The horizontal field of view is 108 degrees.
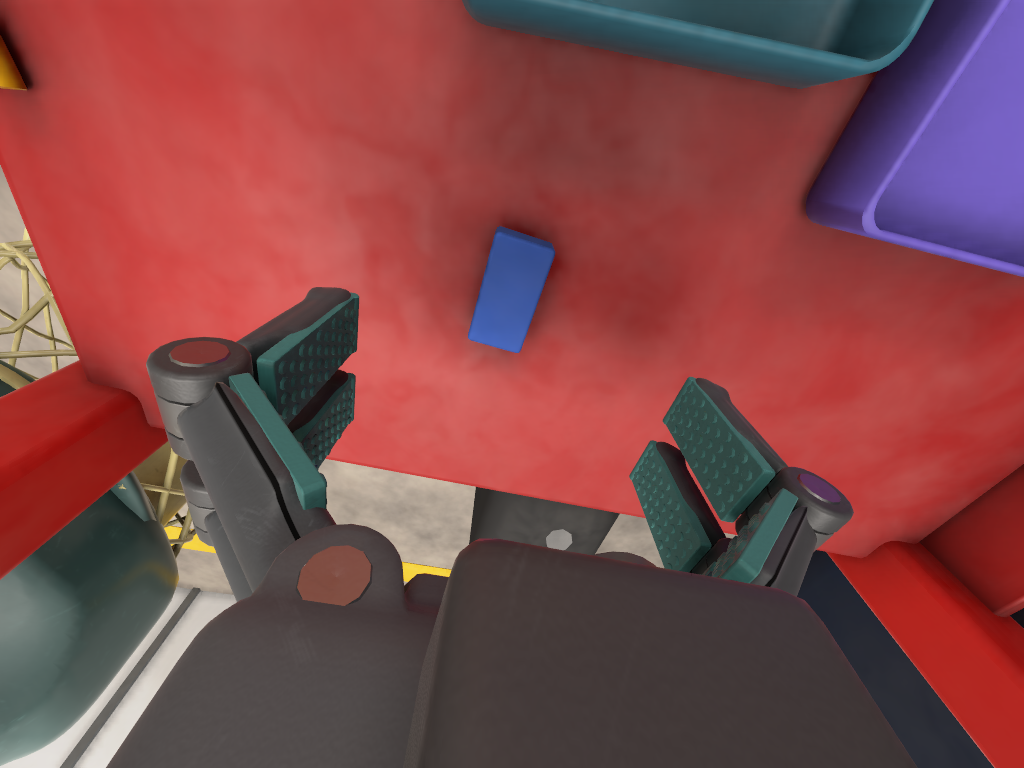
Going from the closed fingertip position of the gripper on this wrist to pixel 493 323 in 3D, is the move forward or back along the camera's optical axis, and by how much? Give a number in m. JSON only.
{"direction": "forward", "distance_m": 0.032}

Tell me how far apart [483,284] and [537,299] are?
0.079ft

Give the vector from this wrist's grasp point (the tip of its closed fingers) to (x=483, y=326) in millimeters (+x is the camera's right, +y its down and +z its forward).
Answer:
(-14, -31, 33)

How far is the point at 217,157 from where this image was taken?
0.15 meters

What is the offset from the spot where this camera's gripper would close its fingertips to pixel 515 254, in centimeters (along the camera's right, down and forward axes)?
(0.1, -5.8, 1.6)

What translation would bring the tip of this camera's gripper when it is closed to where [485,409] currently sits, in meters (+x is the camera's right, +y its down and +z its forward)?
(-0.016, 0.010, 0.077)

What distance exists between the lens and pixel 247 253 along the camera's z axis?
168mm

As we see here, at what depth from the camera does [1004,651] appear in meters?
0.21

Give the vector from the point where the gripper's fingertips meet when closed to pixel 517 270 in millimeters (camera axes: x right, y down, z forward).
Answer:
(2, -52, 19)

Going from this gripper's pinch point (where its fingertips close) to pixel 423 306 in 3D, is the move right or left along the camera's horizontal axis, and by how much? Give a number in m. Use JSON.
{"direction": "left", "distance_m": 0.044}

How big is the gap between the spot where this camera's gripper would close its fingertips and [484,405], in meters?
0.08

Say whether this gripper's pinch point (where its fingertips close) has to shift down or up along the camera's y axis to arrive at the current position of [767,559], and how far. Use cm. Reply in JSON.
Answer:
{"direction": "down", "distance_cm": 2.7}

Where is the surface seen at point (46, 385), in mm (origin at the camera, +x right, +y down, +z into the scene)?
(-246, 1, 196)

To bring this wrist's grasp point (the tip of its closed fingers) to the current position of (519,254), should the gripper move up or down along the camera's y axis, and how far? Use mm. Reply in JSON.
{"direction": "up", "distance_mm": 58}

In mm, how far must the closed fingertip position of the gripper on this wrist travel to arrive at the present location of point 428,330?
74

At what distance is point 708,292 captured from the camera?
0.18 meters

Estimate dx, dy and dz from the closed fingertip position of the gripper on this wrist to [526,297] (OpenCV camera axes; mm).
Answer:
(6, -42, 25)

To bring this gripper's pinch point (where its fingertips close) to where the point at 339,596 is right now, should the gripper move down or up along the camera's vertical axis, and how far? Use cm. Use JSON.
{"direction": "down", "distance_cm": 2.0}

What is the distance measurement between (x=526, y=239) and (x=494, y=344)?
48 millimetres

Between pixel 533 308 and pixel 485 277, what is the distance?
0.081 ft
